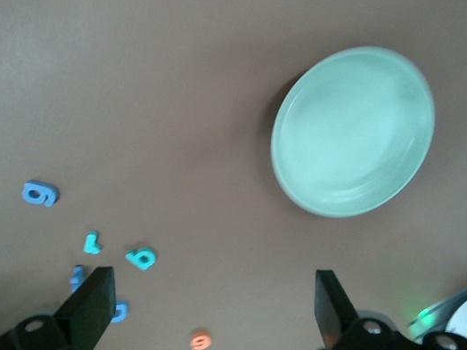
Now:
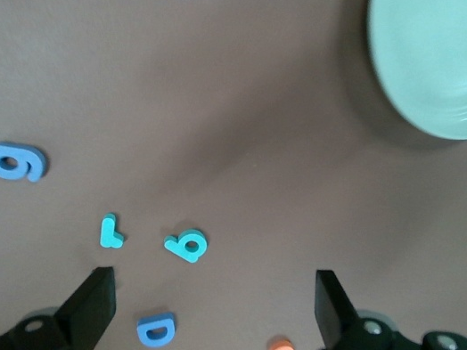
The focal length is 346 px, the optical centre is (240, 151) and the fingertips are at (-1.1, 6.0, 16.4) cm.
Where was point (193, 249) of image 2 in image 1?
[145, 261]
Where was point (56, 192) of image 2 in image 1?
[61, 214]
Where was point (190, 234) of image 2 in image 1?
[144, 251]
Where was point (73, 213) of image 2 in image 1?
[69, 228]
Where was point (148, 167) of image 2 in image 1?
[121, 205]
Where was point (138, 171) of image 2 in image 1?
[115, 206]
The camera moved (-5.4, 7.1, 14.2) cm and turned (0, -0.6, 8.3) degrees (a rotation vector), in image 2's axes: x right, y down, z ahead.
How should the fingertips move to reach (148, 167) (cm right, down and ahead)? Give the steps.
Match in image 1: (121, 205)
Lens distortion: small
With the camera's turn undone = (121, 205) rotated by (0, 0.6, -8.3) degrees = (134, 221)
Shift in y = 221 - 167 = 54 px
Pixels from centre = 221 - 151 = 70 px
Depth = (focal length * move down - pixels from centre * move ahead) / shift = (346 * 7.1 - 70 * 14.2) / 54 = (2456.6 - 994) / 54 = 1462.6 / 54 = 27.1 cm
Right of the camera = (x - centre x) * depth / focal length = (148 - 240) * 27.1 / 346 = -7.2 cm
Down from the camera = (y - centre y) * depth / focal length = (167 - 151) * 27.1 / 346 = 1.3 cm
From the fingertips = (right, down, depth) - fingertips = (-7.2, 1.3, 27.1) - (-1.1, 6.0, 16.4) = (-6.1, -4.7, 10.7) cm
Between the fingers? no
